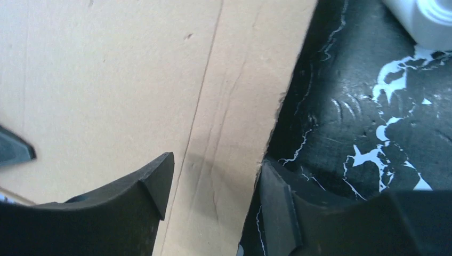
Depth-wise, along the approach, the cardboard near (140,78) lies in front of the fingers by 8 cm.
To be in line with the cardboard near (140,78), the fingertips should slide 6 cm to the left.
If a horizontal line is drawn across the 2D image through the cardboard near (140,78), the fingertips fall below it.
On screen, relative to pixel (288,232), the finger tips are higher.
